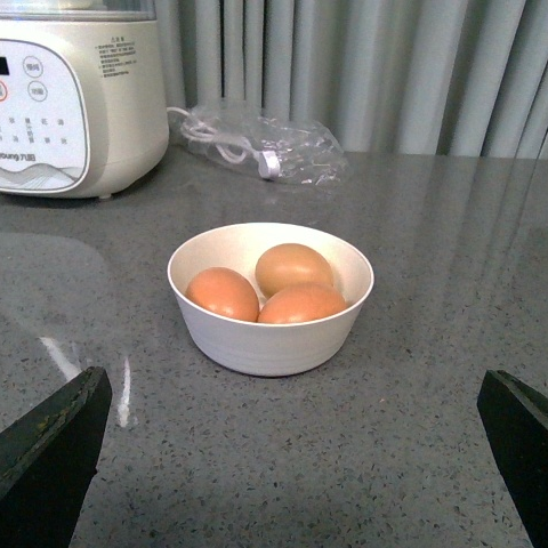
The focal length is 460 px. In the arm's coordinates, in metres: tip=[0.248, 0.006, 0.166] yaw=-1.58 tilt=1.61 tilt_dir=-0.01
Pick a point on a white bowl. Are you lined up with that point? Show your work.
White bowl: at (255, 348)
Where the gripper would land if lowered straight down: below the image
Offset right in the image ~ -0.007 m
Offset up in the image ~ 0.112 m
Image right, in the arm's axes = (cos(yaw), sin(yaw)) = (cos(-1.58), sin(-1.58)) = (-0.009, -1.000)
Image up, in the arm's axes = (-sin(yaw), cos(yaw)) = (1.000, -0.009)
Move = offset right * image right + offset up * image up = -0.007 * (-0.009, -1.000) + 0.112 * (1.000, -0.009) = (0.112, 0.006) m
Target = tip + move = (0.248, 0.006) + (0.112, 0.006) = (0.360, 0.012) m
Distance to move = sqrt(0.112**2 + 0.006**2) = 0.112 m
Lined up (within 0.02 m)? 0.112 >= 0.02, so no
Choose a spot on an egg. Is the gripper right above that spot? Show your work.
Egg: at (219, 290)
Where the gripper would land if lowered straight down: below the image
Offset right in the image ~ -0.026 m
Offset up in the image ~ 0.146 m
Image right, in the arm's axes = (cos(yaw), sin(yaw)) = (cos(-1.58), sin(-1.58)) = (-0.009, -1.000)
Image up, in the arm's axes = (-sin(yaw), cos(yaw)) = (1.000, -0.009)
Move = offset right * image right + offset up * image up = -0.026 * (-0.009, -1.000) + 0.146 * (1.000, -0.009) = (0.146, 0.025) m
Target = tip + move = (0.248, 0.006) + (0.146, 0.025) = (0.394, 0.031) m
Distance to move = sqrt(0.146**2 + 0.025**2) = 0.148 m
Lined up (within 0.02 m)? 0.148 >= 0.02, so no
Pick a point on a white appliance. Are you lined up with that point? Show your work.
White appliance: at (45, 91)
Where the gripper would land if lowered straight down: below the image
Offset right in the image ~ -0.186 m
Offset up in the image ~ 0.340 m
Image right, in the arm's axes = (cos(yaw), sin(yaw)) = (cos(-1.58), sin(-1.58)) = (-0.009, -1.000)
Image up, in the arm's axes = (-sin(yaw), cos(yaw)) = (1.000, -0.009)
Move = offset right * image right + offset up * image up = -0.186 * (-0.009, -1.000) + 0.340 * (1.000, -0.009) = (0.342, 0.183) m
Target = tip + move = (0.248, 0.006) + (0.342, 0.183) = (0.590, 0.189) m
Distance to move = sqrt(0.342**2 + 0.183**2) = 0.388 m
Lined up (within 0.02 m)? 0.388 >= 0.02, so no
